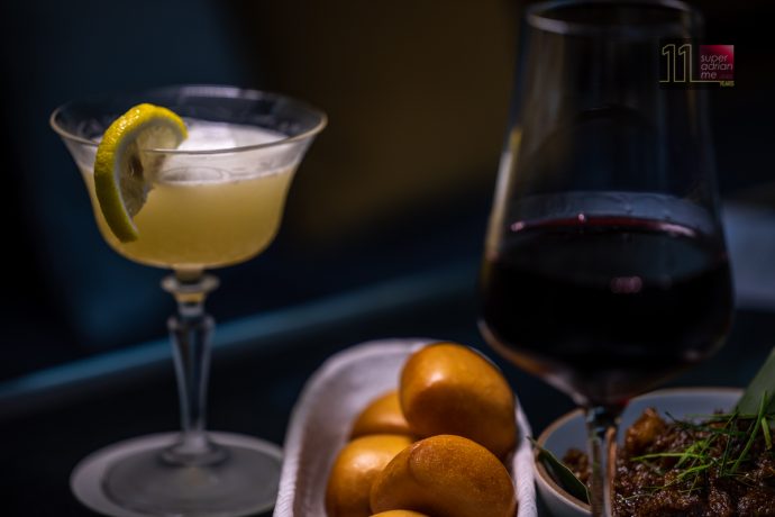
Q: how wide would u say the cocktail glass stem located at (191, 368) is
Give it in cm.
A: 1.4cm
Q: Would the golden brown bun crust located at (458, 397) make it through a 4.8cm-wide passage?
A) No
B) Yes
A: B)
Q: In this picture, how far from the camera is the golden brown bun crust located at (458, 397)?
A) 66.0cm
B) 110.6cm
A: A)
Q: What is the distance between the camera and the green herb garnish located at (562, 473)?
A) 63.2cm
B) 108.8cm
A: A)
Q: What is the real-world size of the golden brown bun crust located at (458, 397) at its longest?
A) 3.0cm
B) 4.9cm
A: B)
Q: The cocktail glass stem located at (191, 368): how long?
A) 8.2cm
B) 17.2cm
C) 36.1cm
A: A)
